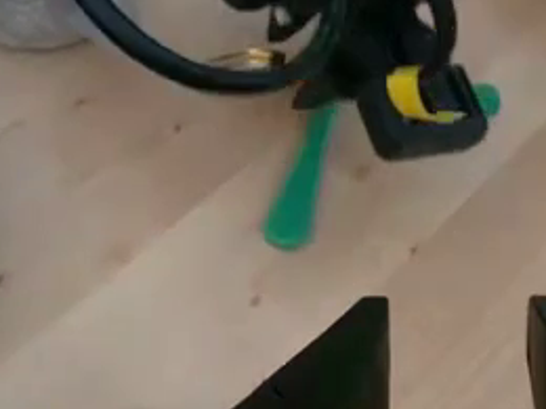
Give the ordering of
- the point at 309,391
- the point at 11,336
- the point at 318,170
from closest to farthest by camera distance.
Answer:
the point at 309,391 → the point at 11,336 → the point at 318,170

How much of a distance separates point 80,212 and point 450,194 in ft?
0.621

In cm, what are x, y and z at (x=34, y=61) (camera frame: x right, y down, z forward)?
(-12.2, -7.5, 38.2)

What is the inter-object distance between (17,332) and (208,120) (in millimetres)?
138

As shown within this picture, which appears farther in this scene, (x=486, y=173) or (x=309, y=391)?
(x=486, y=173)

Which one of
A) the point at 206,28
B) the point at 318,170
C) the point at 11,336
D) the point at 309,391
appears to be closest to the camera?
the point at 309,391

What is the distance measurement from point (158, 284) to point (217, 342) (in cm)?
4.0

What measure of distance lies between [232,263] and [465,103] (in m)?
0.141

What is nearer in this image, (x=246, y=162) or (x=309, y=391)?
(x=309, y=391)

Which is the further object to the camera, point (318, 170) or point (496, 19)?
point (496, 19)

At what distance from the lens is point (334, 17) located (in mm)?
271

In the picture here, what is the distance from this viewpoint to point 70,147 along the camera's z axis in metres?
0.365

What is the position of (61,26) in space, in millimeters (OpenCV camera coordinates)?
(-103, -89, 362)

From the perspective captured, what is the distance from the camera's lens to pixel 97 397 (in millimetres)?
322

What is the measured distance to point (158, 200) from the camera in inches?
14.03

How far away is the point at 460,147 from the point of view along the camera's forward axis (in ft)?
0.905

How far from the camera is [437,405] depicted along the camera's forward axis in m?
0.322

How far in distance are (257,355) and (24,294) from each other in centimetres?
11.1

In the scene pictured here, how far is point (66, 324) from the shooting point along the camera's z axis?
0.333 meters

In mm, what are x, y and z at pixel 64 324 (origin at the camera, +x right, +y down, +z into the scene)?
(-94, 55, 334)

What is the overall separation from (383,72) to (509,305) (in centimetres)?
15.1

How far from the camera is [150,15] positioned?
1.297 feet

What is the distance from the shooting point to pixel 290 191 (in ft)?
1.171
